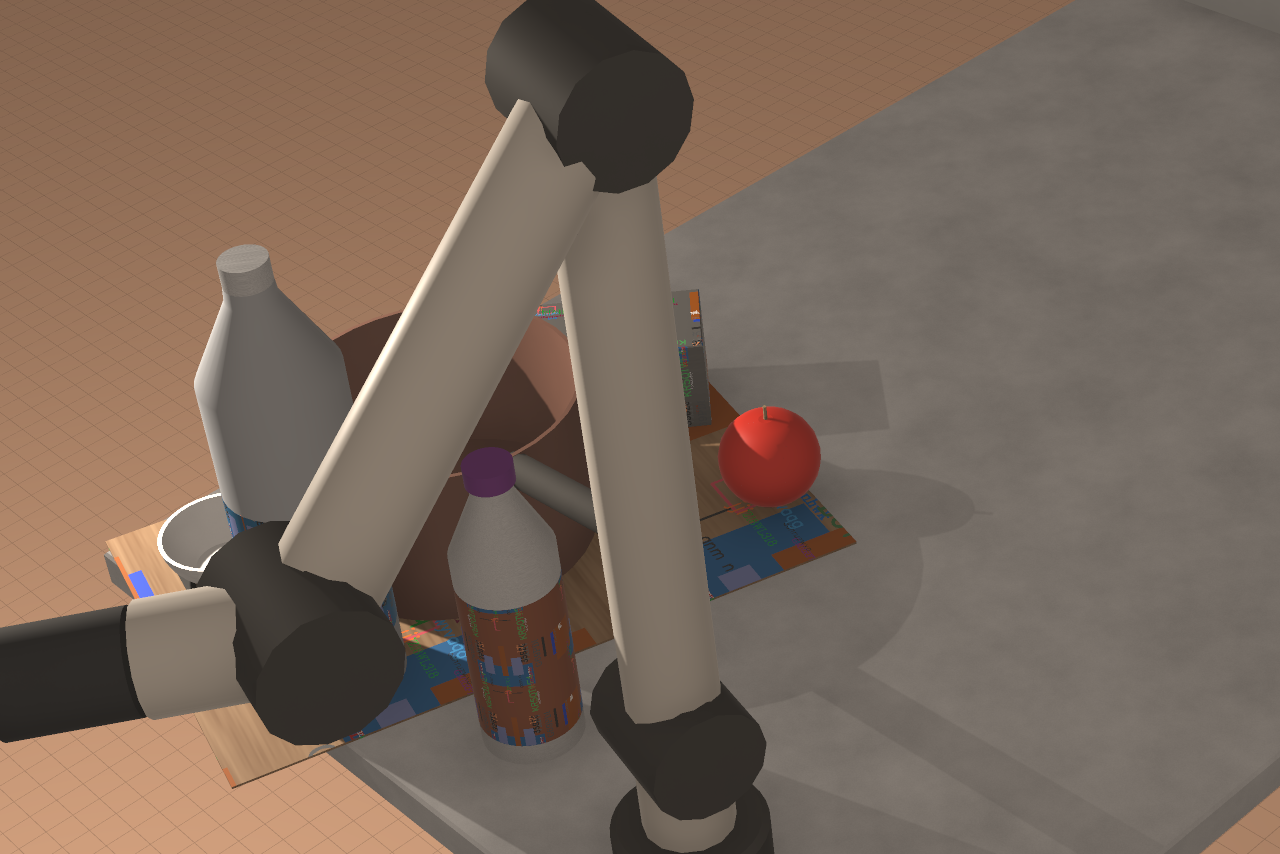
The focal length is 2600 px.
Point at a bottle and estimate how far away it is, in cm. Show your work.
Location: (514, 617)
Edges: (458, 614), (565, 596)
Span in the image = √((565 − 458)² + (614 − 596)²) = 109 px
Actual span ≈ 6.3 cm
Depth = focal length × actual span ÷ span in the image = 2600 × 6.3 ÷ 109 = 150.3 cm
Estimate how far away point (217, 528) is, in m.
1.770
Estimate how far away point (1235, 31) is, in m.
2.199
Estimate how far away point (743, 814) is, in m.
1.465
